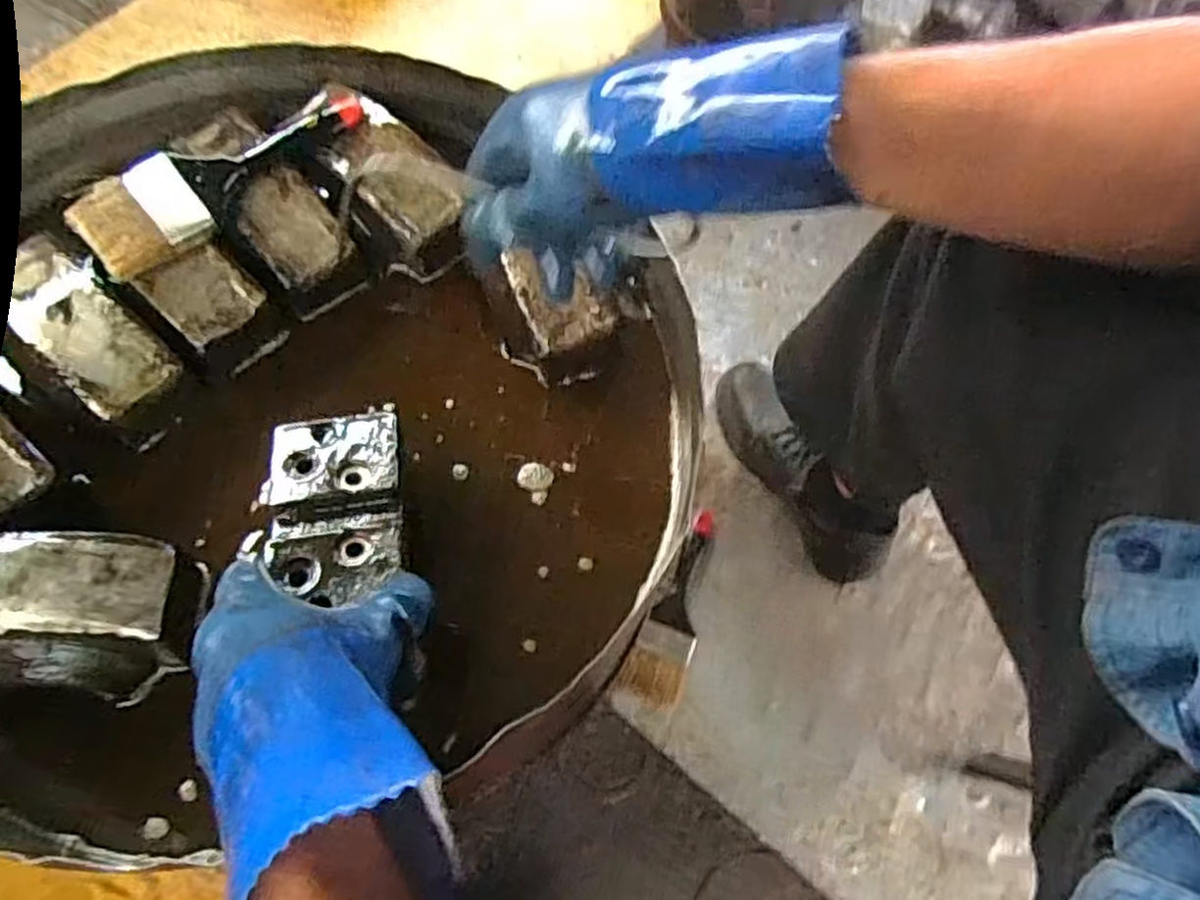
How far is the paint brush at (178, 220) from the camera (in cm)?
54.4
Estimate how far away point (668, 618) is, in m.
0.789
